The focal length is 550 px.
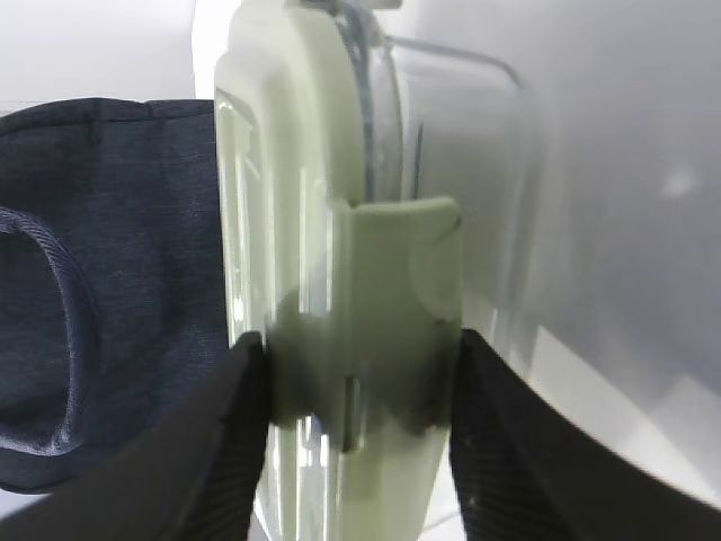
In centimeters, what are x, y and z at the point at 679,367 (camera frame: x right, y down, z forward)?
(5.7, 2.1, 10.0)

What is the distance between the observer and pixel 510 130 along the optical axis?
0.449 feet

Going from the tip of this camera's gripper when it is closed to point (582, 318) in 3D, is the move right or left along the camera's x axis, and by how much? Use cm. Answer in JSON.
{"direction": "right", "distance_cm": 4.9}

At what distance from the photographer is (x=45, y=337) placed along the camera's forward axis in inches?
11.80

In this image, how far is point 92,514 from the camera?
6.0cm

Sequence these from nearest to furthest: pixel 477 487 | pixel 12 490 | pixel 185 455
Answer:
pixel 185 455 < pixel 477 487 < pixel 12 490

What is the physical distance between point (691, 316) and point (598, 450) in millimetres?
37

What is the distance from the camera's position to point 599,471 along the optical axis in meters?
0.069

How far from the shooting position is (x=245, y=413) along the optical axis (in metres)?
0.091

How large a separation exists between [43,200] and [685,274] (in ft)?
1.058

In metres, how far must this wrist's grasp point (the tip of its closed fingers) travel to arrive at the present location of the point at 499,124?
0.070

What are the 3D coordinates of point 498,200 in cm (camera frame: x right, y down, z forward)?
(3.5, -1.3, 14.4)

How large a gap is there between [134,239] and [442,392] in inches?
10.30

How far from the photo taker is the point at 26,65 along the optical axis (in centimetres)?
79.4

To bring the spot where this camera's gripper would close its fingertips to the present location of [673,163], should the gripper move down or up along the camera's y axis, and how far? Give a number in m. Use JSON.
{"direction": "up", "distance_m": 0.040}

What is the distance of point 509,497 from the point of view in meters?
0.075

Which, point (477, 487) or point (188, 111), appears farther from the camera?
point (188, 111)

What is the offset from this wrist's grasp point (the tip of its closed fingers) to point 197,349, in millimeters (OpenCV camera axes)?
(-96, 33, 205)

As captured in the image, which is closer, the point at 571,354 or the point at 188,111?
the point at 571,354

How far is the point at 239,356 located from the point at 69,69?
2.853 feet

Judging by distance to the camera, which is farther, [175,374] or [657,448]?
[175,374]

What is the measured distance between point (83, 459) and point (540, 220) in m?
0.302

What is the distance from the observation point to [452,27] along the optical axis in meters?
0.157

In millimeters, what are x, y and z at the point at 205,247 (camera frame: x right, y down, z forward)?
(-93, -1, 326)

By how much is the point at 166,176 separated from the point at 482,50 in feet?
0.786

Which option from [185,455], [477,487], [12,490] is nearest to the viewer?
[185,455]

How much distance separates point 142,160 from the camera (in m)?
0.334
